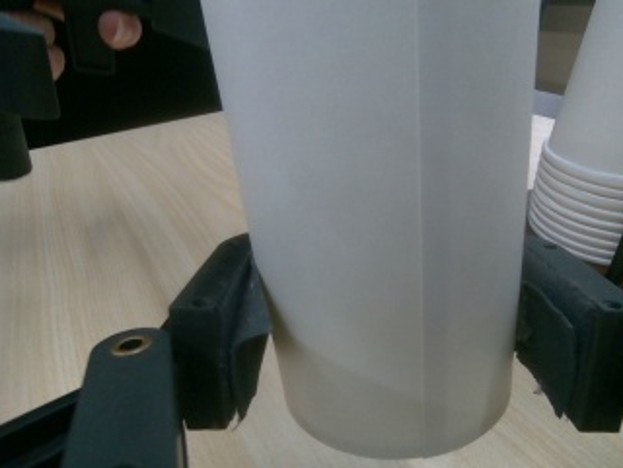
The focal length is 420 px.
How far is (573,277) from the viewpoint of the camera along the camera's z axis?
2.61 inches

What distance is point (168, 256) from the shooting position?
25.3 cm

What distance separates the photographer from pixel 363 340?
0.06 metres

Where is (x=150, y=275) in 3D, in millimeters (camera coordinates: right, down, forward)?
(-87, 23, 238)

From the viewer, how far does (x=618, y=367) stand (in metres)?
0.06

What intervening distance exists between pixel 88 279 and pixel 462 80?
0.24 metres

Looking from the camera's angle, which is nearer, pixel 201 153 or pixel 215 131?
pixel 201 153

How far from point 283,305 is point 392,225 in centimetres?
2.4

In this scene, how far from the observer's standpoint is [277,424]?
15.2cm

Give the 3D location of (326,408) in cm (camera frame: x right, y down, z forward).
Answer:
(0.3, 3.0, 7.2)

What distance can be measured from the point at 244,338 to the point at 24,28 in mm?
109

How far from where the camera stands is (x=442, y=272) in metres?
0.06

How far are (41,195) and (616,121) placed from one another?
0.38 metres

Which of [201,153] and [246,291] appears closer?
[246,291]

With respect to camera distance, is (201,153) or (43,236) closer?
(43,236)

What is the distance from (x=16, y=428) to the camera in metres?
0.06

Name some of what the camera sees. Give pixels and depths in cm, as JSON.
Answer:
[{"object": "cup", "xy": [382, 213], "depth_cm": 5.5}]

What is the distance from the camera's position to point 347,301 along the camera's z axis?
0.06 meters
